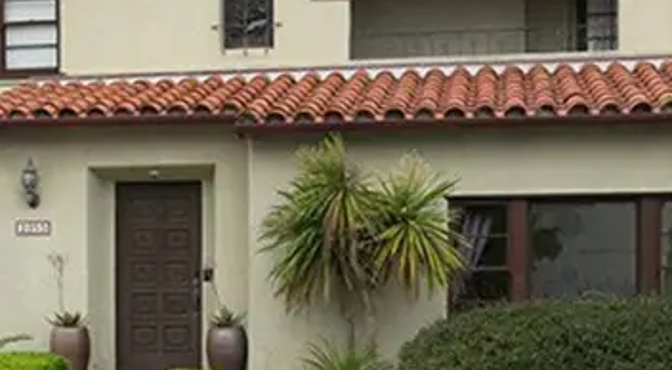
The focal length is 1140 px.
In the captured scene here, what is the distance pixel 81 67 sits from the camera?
15096 millimetres

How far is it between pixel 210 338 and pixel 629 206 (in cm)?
461

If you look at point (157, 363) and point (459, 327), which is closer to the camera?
point (459, 327)

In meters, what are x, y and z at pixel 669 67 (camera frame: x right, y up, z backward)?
(3.85, 1.36, -14.02)

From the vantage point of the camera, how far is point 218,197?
1319 centimetres

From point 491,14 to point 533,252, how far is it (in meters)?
5.10

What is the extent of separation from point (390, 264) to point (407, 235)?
399mm

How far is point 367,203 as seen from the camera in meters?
11.5

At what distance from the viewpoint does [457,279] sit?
12.1 meters

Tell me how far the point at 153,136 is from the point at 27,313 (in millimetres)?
2573

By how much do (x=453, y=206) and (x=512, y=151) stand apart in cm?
83

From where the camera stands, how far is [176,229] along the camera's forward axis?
13683 millimetres

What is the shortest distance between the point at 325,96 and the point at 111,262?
3.26m

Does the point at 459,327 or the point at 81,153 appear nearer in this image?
the point at 459,327

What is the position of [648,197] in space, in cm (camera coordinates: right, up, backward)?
(318, -14, -1226)

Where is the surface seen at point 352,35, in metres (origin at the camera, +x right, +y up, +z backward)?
(0.21, 2.10, -16.24)

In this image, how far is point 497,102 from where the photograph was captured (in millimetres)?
12389

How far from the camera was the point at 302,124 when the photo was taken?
476 inches

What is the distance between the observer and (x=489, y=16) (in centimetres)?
1637

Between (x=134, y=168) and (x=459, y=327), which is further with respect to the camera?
(x=134, y=168)

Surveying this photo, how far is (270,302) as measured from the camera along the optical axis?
1221 cm
